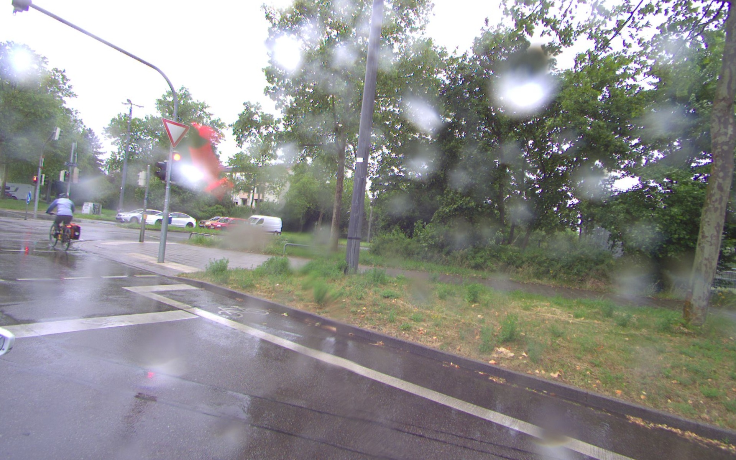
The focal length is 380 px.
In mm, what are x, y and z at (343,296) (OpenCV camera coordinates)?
(-536, 1103, 7697)

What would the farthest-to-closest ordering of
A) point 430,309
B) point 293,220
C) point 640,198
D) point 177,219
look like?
point 293,220
point 177,219
point 640,198
point 430,309

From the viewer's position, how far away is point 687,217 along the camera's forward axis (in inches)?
469

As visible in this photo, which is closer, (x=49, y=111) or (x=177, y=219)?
(x=177, y=219)

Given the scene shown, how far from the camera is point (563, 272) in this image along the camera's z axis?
1355 centimetres

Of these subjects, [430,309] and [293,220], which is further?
[293,220]

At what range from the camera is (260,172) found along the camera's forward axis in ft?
159

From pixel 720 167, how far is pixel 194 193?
6308cm

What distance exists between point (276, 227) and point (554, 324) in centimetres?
4461

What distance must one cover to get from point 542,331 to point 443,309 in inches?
71.6

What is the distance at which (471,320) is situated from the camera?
264 inches

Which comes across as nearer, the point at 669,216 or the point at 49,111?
the point at 669,216

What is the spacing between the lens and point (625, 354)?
5490 mm

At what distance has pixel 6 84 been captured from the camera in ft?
134

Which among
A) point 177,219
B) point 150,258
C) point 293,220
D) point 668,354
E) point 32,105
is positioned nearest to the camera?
point 668,354

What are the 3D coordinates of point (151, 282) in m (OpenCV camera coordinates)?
(-4.71, 0.87, 8.17)

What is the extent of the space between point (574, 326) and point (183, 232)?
87.1 ft

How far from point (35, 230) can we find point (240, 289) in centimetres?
1393

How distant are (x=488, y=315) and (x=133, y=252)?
38.6 ft

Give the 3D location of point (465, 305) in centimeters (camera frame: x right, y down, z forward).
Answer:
(191, 126, 757)

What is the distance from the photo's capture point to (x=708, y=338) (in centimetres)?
630

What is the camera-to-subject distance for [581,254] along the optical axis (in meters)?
13.5

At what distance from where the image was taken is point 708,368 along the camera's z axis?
5.04 meters
